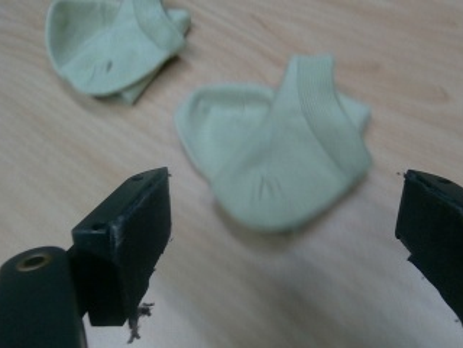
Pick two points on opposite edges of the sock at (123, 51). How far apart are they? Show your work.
True span ≈ 8.2 cm
Edge pixels: (48, 51), (177, 51)
Span in the image = 177 - 48 = 129 px
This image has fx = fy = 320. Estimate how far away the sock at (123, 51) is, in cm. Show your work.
Depth = focal length · true span / span in the image = 320 · 8.2 / 129 = 20.3 cm
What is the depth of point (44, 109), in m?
0.195
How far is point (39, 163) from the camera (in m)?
0.176
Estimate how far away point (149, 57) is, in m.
0.188
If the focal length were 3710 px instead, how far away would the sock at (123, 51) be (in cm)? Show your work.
Depth = focal length · true span / span in the image = 3710 · 8.2 / 129 = 235.8 cm
